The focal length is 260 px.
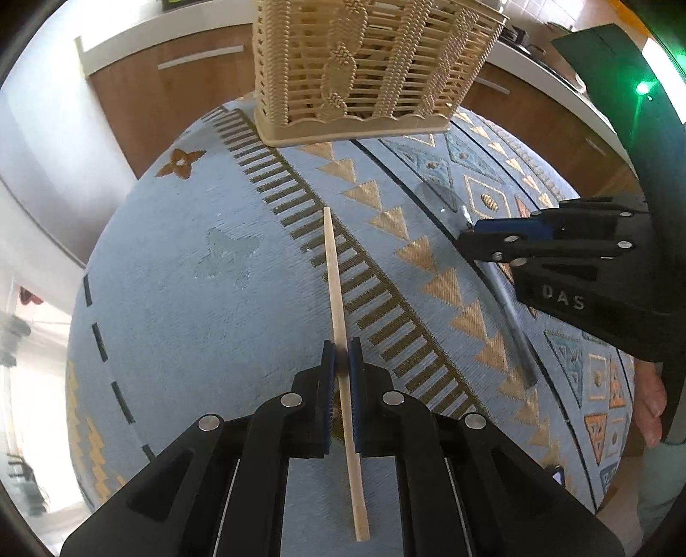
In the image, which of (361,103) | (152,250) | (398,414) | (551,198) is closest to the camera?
(398,414)

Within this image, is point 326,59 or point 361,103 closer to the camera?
point 326,59

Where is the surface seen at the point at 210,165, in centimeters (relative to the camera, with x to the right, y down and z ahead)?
(-9.9, -8.9, 16.5)

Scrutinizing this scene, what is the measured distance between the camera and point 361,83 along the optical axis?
144 millimetres

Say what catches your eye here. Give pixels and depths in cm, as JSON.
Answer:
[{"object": "beige woven basket", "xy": [365, 64], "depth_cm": 12.9}, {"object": "spoon", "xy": [510, 309], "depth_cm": 15.6}, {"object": "wooden chopstick", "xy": [337, 274], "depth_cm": 14.3}, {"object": "blue cloth", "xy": [193, 257], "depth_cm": 13.8}]

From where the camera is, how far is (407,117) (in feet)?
0.617

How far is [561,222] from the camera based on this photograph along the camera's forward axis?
0.117m

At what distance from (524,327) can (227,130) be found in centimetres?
28.1

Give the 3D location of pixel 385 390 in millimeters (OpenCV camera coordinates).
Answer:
(15, 37, 87)

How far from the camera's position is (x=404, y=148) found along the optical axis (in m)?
0.198

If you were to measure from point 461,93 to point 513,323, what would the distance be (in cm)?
20.2

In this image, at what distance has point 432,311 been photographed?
147mm

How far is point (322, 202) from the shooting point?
0.537 ft

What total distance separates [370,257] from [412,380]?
74mm

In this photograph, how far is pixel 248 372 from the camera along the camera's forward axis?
0.121 meters

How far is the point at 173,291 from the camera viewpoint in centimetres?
12.9

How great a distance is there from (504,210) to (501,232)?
0.291ft
